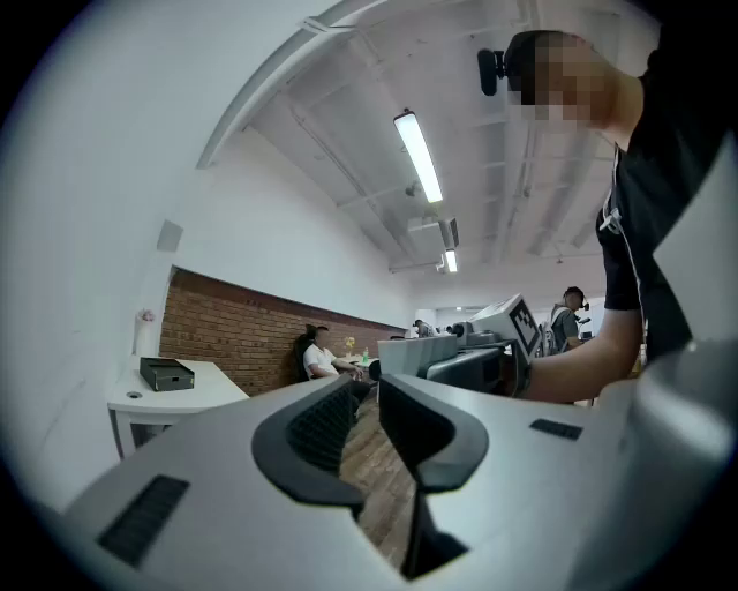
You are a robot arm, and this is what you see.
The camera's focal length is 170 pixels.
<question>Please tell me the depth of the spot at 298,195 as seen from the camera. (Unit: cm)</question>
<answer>Its depth is about 176.1 centimeters.</answer>
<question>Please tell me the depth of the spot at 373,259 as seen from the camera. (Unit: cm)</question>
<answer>Its depth is about 325.6 centimeters.</answer>
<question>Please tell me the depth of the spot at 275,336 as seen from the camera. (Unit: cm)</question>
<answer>Its depth is about 162.4 centimeters.</answer>
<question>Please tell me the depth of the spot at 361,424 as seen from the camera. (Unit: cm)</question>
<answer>Its depth is about 176.0 centimeters.</answer>
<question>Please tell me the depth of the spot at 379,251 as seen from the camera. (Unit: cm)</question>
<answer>Its depth is about 354.3 centimeters.</answer>
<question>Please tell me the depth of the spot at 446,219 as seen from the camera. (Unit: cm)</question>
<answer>Its depth is about 214.8 centimeters.</answer>
